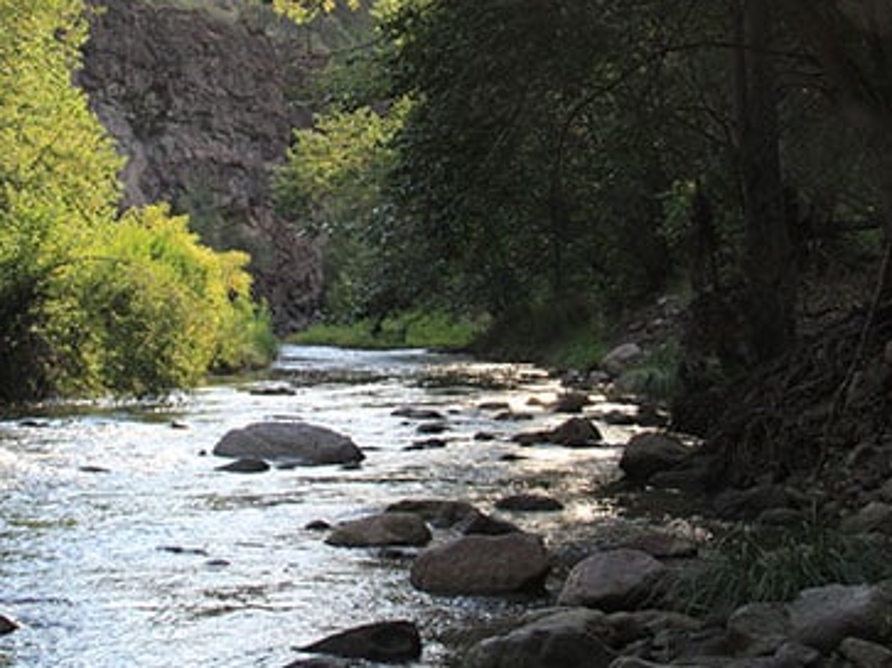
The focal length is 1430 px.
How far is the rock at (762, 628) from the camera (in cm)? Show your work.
Edge pixels: (726, 628), (790, 628)
Actual size ≈ 27.8 cm
Apparent size = 790 - 726 = 64 px
Distance from the camera = focal length * actual size / apparent size = 1430 * 27.8 / 64 = 621.2 cm
